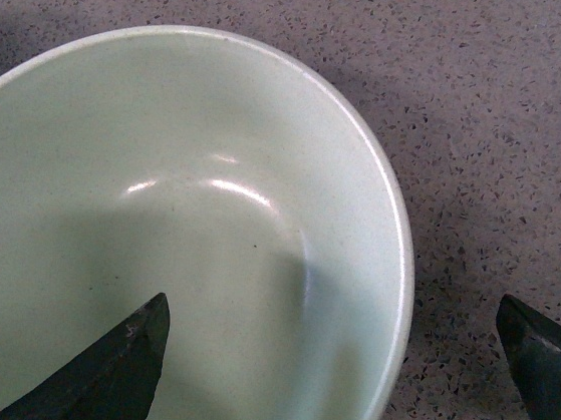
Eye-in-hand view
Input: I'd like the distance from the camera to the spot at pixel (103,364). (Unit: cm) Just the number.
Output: 7.3
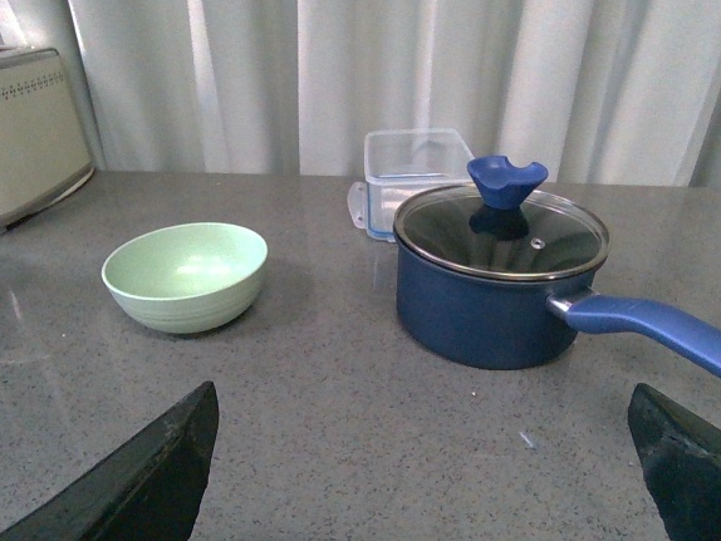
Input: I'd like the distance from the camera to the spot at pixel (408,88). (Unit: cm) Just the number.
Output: 72.4
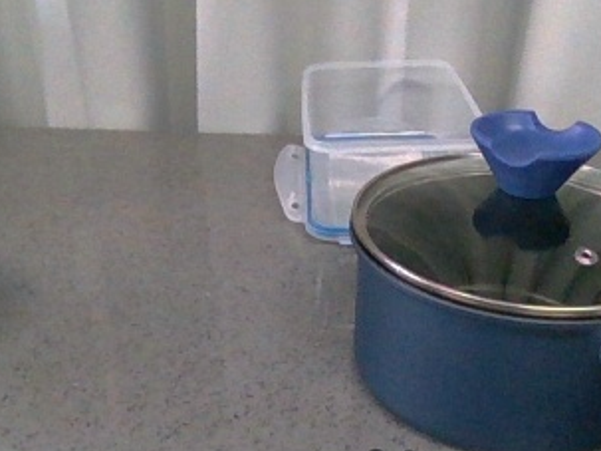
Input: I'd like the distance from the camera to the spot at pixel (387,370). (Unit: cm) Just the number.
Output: 38.7
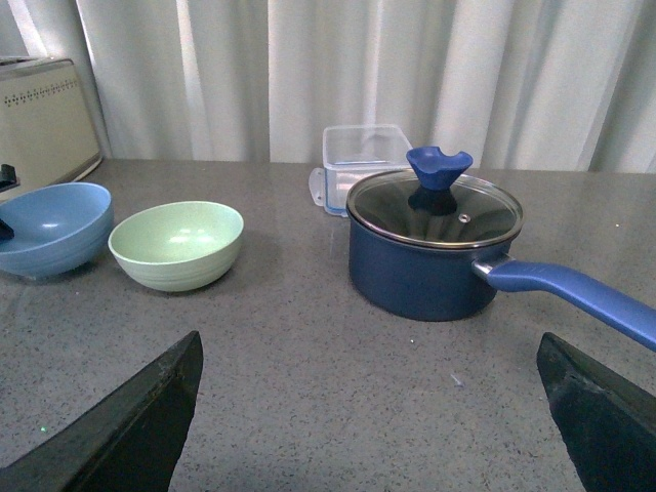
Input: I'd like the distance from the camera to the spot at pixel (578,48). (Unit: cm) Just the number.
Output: 64.9
